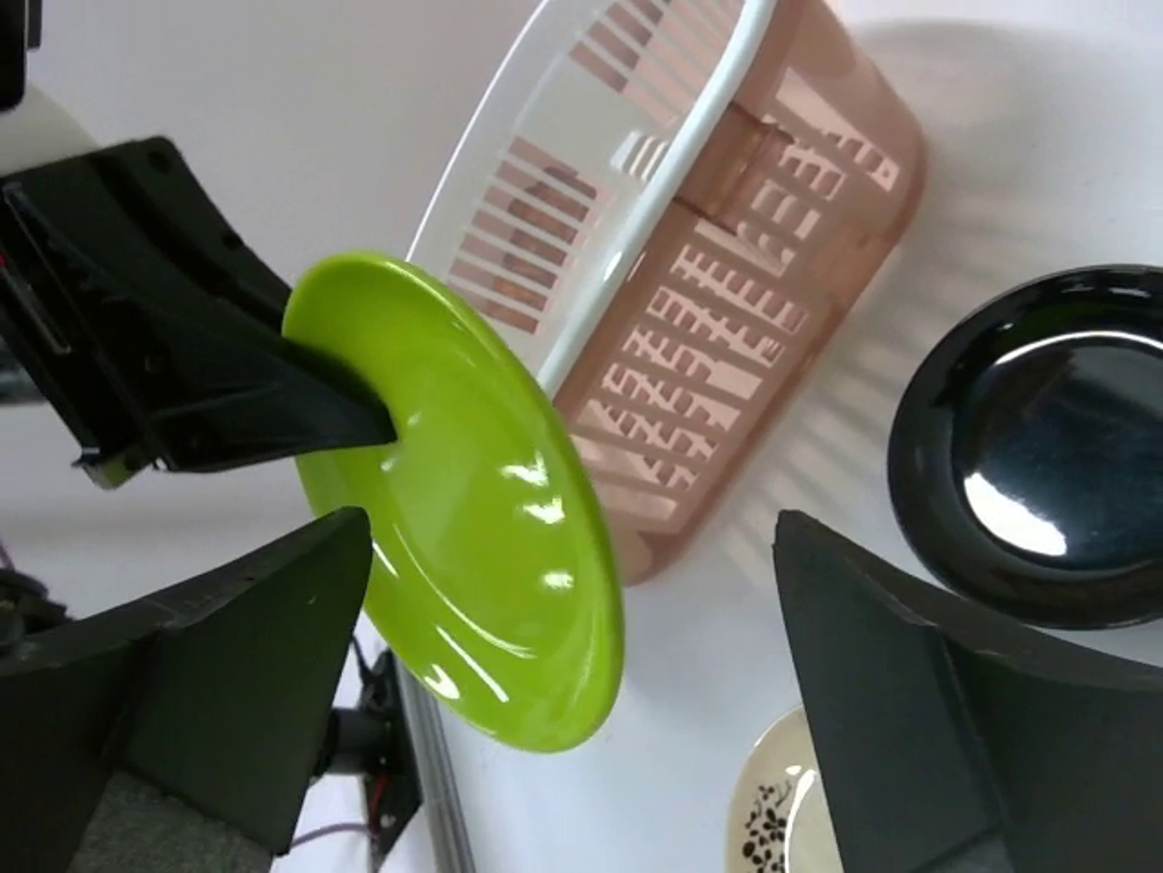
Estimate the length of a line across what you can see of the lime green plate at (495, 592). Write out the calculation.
Physical size ≈ 14.1 cm
Opposite edges: (326, 261), (584, 739)
Apparent size = √((584 - 326)² + (739 - 261)²) = 543 px
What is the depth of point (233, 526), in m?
0.865
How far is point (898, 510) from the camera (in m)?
0.330
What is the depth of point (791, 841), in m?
0.340
